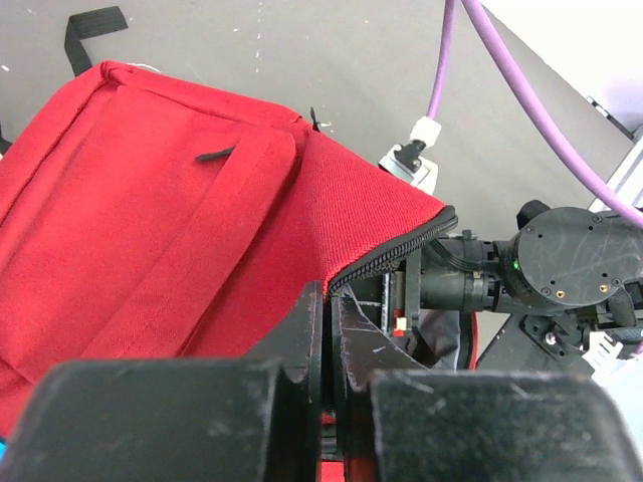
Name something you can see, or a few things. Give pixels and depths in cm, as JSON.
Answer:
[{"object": "student bag", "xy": [151, 201], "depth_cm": 33.2}]

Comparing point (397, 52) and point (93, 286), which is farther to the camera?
point (397, 52)

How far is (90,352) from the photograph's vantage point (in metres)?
0.287

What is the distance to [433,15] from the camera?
54.8 centimetres

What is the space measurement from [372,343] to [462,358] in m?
0.312

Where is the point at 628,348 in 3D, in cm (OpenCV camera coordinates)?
(36.9, 13.1, 47.4)

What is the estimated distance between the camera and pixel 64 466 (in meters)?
0.029

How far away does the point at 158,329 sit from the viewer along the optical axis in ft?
0.974

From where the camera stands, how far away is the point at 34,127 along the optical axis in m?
0.336

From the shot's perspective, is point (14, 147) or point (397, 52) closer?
point (14, 147)

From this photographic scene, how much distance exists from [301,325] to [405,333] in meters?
0.203

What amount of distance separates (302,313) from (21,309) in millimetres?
297

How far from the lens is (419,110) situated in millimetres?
502

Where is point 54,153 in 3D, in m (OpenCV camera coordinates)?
(-0.234, -0.076, 0.333)

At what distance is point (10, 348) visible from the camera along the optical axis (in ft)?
0.955

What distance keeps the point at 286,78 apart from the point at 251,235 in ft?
0.811

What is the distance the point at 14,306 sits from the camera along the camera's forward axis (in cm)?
29.7
